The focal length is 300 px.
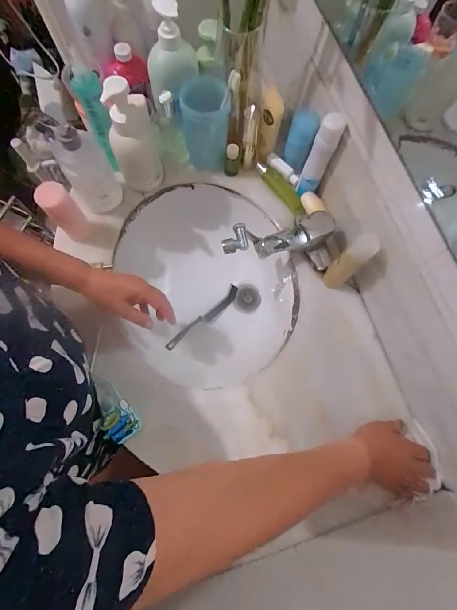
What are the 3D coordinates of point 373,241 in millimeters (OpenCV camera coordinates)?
(195, -85, 407)

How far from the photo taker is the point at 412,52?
21.86 inches

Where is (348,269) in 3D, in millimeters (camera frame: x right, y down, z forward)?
(211, -62, 529)

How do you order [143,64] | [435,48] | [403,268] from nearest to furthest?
[403,268] < [143,64] < [435,48]

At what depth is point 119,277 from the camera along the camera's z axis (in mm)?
466

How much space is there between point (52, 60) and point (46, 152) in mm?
328

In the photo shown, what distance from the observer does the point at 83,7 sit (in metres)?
0.49

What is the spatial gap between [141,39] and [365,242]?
543mm

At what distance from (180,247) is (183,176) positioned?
0.15m

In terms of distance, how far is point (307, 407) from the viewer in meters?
0.52

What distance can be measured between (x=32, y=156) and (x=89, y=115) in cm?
71.4

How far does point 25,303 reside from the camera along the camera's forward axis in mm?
332

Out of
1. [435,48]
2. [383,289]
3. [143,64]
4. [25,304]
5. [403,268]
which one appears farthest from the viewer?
[435,48]

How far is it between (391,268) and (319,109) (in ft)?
1.00

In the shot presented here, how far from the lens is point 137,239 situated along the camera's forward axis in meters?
0.67

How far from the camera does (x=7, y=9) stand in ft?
2.28

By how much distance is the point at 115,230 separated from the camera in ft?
1.85

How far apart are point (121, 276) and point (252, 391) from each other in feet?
0.95

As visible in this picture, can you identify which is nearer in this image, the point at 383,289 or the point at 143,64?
the point at 383,289

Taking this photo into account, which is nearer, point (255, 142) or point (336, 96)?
point (336, 96)

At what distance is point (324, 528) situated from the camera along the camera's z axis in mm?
441

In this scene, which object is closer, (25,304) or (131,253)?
(25,304)

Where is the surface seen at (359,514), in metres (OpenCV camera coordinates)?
(0.196, 0.314, 0.453)
